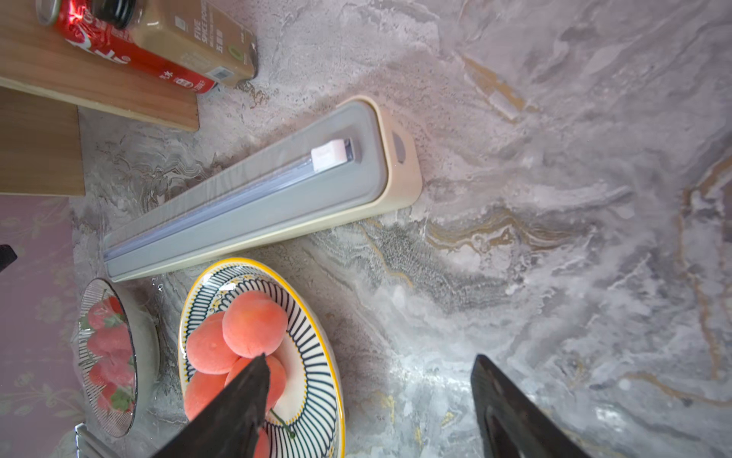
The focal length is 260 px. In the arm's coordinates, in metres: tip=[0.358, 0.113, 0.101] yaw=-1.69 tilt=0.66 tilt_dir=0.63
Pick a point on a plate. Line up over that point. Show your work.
Plate: at (309, 406)
Going straight down, the gripper lands at: (431, 305)
Offset right in the picture ≈ -0.104 m
Offset up in the picture ≈ -0.095 m
Picture right, in the arm's axes = (cos(yaw), sin(yaw)) = (cos(-1.69), sin(-1.69)) = (-0.119, -0.993)
Picture up, in the arm's axes = (-sin(yaw), cos(yaw)) = (0.993, -0.119)
Move = offset right × picture right + offset up × picture up = -0.104 × (-0.119, -0.993) + (-0.095) × (0.993, -0.119) = (-0.082, 0.115) m
Goal = tip + move = (0.358, 0.113) + (-0.082, 0.115) = (0.276, 0.228) m
Length of the move = √((-0.082)² + 0.115²) = 0.141 m
Lined up to begin with (within 0.02 m)? 0.141 ≥ 0.02, so no
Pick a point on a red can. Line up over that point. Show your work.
Red can: at (87, 32)
Going straight down, the gripper lands at: (431, 305)
Offset right in the picture ≈ -0.228 m
Offset up in the picture ≈ 0.182 m
Picture right, in the arm's axes = (cos(yaw), sin(yaw)) = (cos(-1.69), sin(-1.69)) = (-0.119, -0.993)
Picture up, in the arm's axes = (-sin(yaw), cos(yaw)) = (0.993, -0.119)
Move = offset right × picture right + offset up × picture up = -0.228 × (-0.119, -0.993) + 0.182 × (0.993, -0.119) = (0.208, 0.205) m
Goal = tip + move = (0.358, 0.113) + (0.208, 0.205) = (0.566, 0.318) m
Length of the move = √(0.208² + 0.205²) = 0.292 m
Lined up to begin with (within 0.02 m)? 0.292 ≥ 0.02, so no
